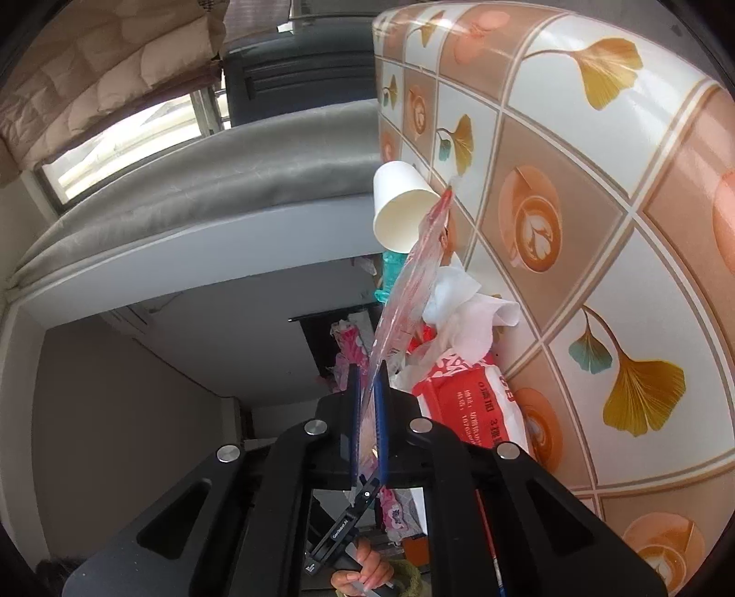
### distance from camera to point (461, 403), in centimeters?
about 15.0cm

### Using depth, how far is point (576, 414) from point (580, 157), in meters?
about 0.118m

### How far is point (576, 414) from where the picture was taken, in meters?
about 0.103m

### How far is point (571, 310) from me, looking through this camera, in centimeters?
about 10.5cm

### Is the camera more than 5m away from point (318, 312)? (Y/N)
N

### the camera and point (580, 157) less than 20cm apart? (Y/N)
Y

